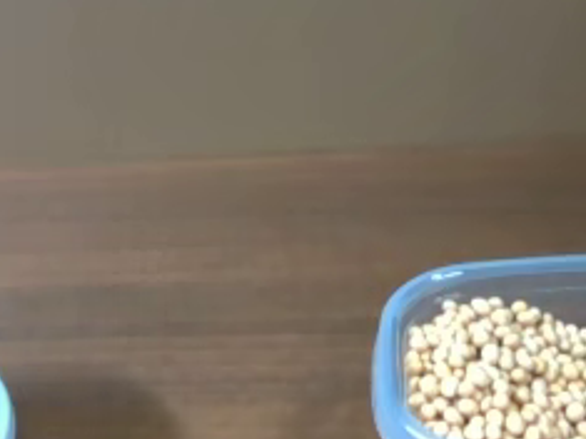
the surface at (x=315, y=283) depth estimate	47.2 cm
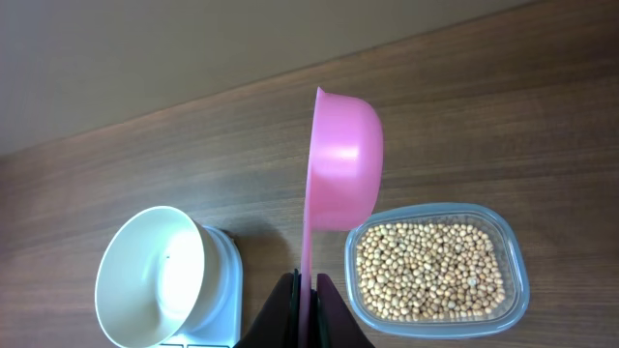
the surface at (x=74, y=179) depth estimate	66.6 cm
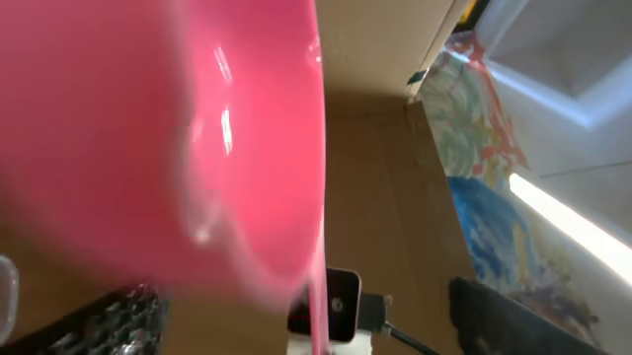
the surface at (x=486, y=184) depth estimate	243.2 cm
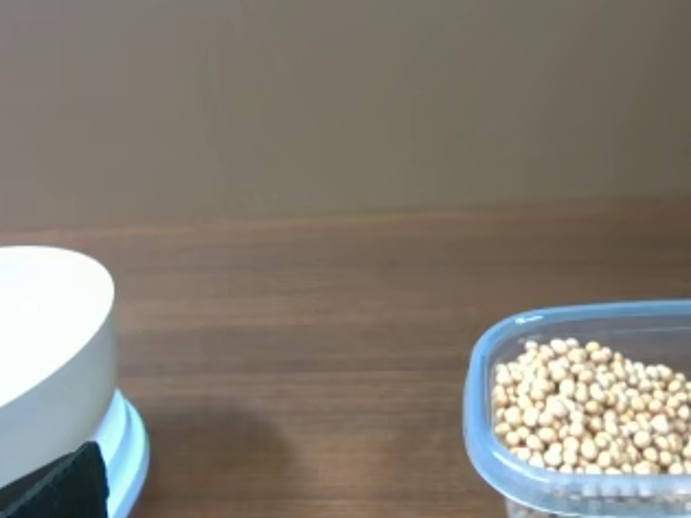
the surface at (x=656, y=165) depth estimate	58.2 cm
